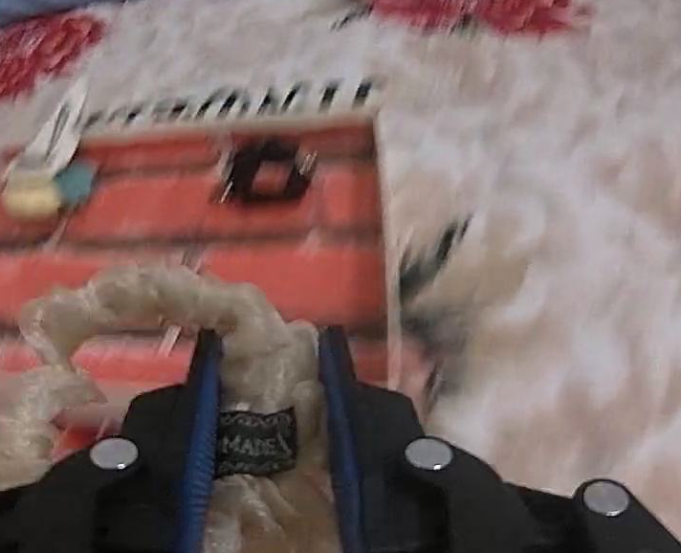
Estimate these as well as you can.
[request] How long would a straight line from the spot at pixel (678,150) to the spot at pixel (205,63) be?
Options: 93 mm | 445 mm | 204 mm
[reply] 445 mm
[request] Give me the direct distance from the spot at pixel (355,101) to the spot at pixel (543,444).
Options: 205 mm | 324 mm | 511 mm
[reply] 324 mm
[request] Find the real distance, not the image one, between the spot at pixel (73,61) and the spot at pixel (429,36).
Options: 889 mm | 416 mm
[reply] 416 mm
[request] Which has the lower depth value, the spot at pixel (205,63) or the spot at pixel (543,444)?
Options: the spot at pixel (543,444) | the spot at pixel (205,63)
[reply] the spot at pixel (543,444)
